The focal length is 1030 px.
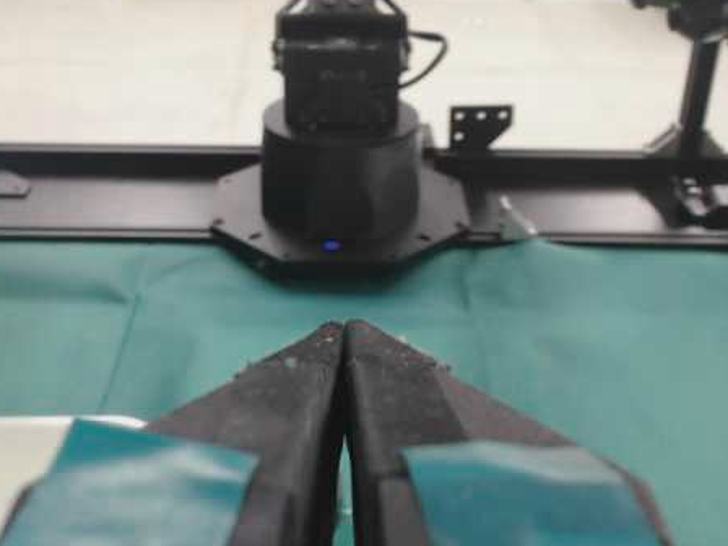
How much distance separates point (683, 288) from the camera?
2.527 ft

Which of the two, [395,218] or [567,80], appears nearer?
[395,218]

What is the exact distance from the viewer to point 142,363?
0.664 metres

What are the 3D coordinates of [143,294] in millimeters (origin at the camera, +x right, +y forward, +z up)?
(-158, 736, -16)

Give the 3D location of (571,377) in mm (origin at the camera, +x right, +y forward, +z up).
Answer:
(132, 665, -67)

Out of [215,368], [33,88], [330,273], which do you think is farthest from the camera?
[33,88]

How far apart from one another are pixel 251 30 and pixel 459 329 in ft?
10.395

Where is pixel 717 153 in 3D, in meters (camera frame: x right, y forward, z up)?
(0.324, 0.963, 0.109)

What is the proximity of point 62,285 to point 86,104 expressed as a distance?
2.401 m

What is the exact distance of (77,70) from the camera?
129.11 inches

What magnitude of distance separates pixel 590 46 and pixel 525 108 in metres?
0.679

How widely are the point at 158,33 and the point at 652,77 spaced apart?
1.678m

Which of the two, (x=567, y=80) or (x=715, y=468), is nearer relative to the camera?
(x=715, y=468)

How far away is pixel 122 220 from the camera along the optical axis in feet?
2.774

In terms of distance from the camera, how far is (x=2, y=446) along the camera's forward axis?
534 millimetres

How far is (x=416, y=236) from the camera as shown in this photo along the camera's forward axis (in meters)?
0.790

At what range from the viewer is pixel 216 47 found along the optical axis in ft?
11.514

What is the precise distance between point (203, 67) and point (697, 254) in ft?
8.905

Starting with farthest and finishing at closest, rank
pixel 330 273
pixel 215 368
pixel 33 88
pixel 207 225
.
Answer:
pixel 33 88 > pixel 207 225 > pixel 330 273 > pixel 215 368

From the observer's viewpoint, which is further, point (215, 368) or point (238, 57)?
point (238, 57)

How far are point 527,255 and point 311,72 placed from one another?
21.3 centimetres

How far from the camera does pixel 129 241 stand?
80.4cm

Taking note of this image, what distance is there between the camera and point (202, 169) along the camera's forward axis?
0.931 m
